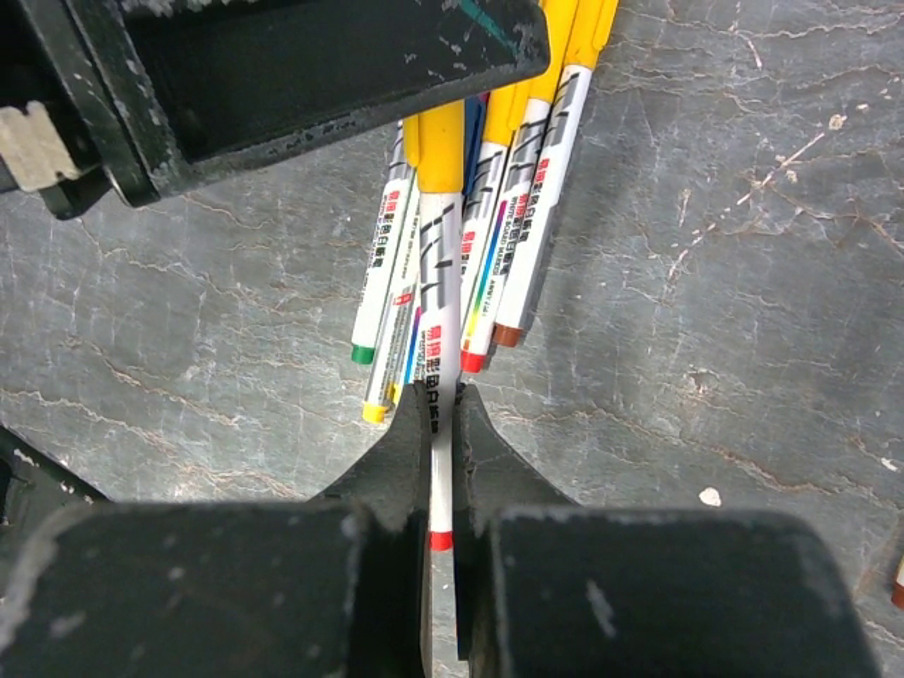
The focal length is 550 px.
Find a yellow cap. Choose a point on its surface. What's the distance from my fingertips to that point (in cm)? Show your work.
Where the fingertips would meet: pixel (445, 403), depth ≈ 14.9 cm
Yellow cap: pixel (588, 43), depth ≈ 18.3 cm
Forward = object depth − fingertip depth = 18.3 − 14.9 = 3.4 cm
Right of the fingertips ≈ 4.8 cm
Down from the fingertips ≈ -11.6 cm
Straight-line distance = √(forward² + right² + down²) = √(3.4² + 4.8² + (-11.6)²) = 13.0 cm
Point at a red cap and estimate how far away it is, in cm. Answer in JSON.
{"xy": [472, 363], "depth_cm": 20.6}
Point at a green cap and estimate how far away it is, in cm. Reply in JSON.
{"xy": [362, 353], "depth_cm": 21.9}
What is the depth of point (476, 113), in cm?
19.2
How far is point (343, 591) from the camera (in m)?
0.03
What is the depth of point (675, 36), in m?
0.18
